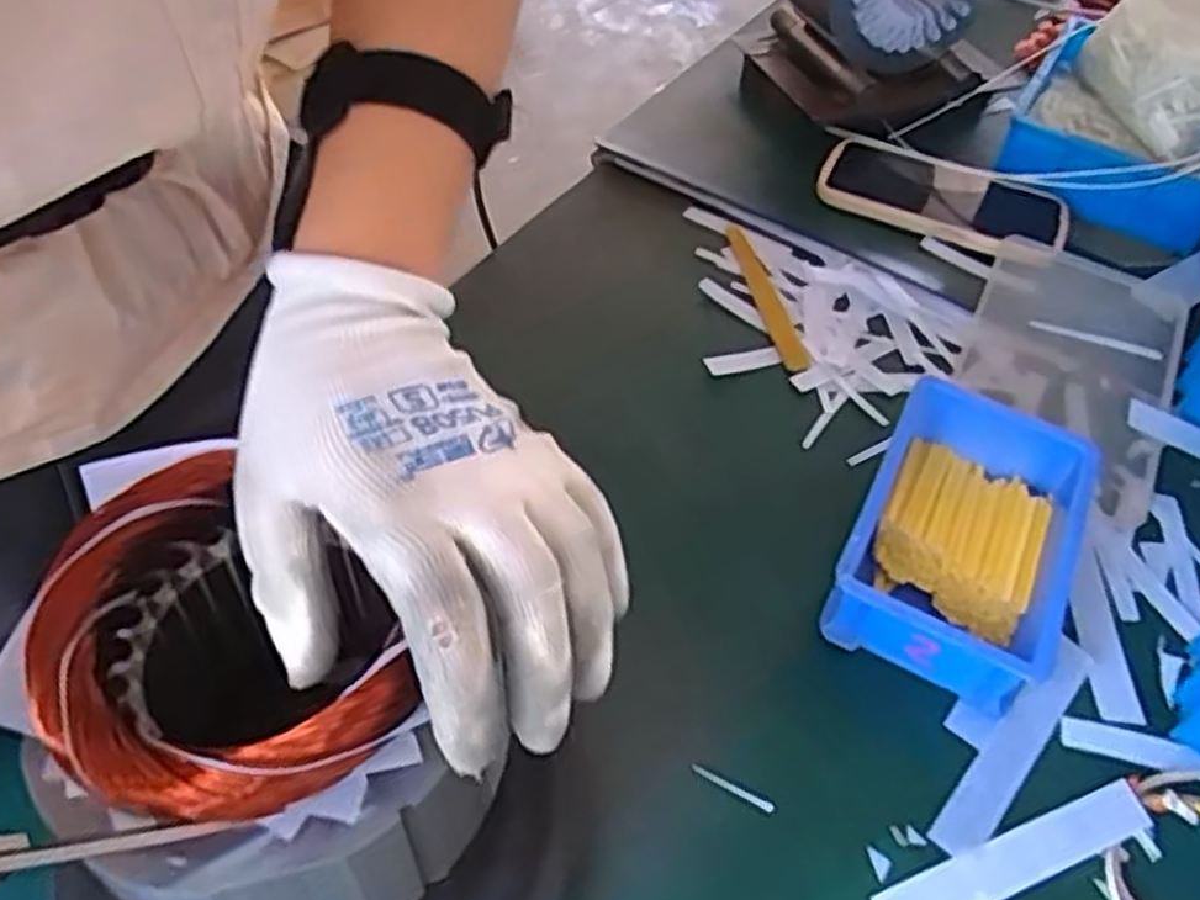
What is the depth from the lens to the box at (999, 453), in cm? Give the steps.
Edges: (1030, 415), (919, 678)
Real span across the view ≈ 14.1 cm
Span in the image = √((1030 − 919)² + (678 − 415)²) = 285 px
Focal length ≈ 980 px
Depth = focal length × real span / span in the image = 980 × 14.1 / 285 = 48.5 cm
